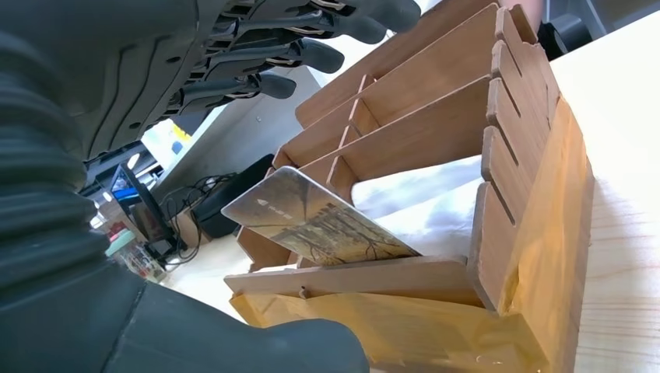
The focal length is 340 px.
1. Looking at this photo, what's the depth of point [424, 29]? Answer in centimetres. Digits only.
20.1
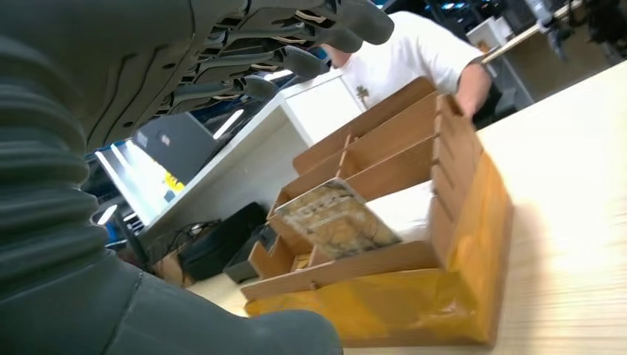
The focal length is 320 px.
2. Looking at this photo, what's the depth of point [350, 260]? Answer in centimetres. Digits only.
19.1
